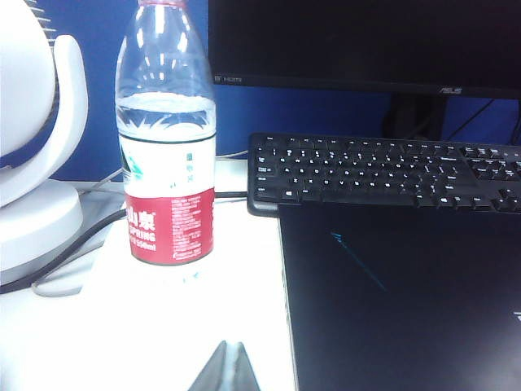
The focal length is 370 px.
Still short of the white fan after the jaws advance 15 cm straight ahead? yes
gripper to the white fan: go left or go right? left
